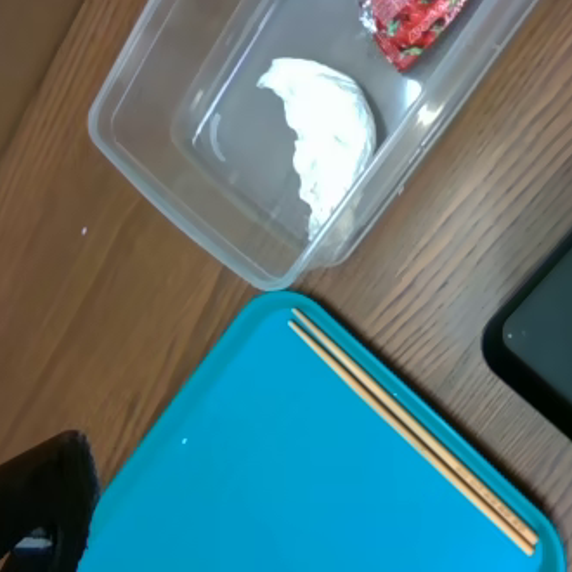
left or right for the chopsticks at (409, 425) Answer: Right.
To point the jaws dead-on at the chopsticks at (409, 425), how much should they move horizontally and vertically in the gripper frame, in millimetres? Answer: Right 34 mm, down 213 mm.
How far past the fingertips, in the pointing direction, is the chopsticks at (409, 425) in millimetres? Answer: 254 mm.
